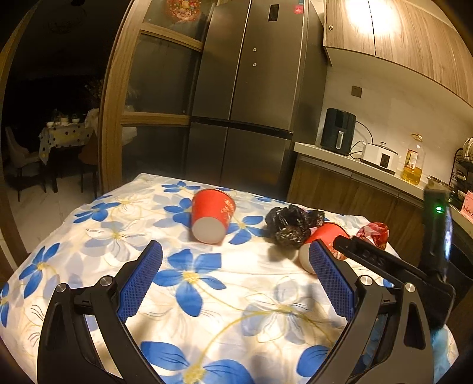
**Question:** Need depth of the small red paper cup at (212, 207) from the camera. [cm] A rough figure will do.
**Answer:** 28

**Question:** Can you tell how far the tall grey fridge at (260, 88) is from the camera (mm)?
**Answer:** 832

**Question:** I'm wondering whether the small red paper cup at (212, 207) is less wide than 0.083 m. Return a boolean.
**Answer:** true

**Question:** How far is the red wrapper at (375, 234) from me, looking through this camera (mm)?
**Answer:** 308

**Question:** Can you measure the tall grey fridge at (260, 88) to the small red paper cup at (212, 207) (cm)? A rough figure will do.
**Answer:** 81

